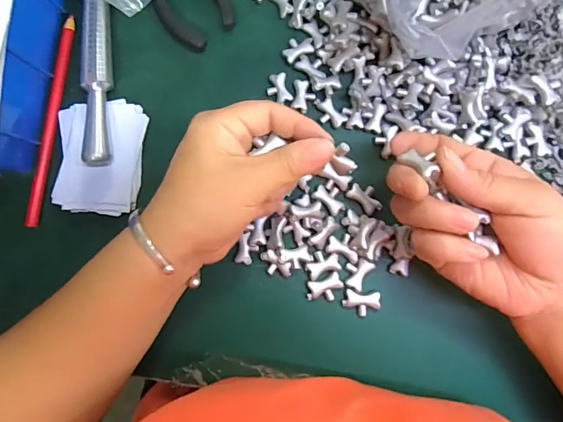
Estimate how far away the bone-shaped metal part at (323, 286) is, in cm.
29.1
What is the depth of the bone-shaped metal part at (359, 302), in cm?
28.8
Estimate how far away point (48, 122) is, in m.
0.323
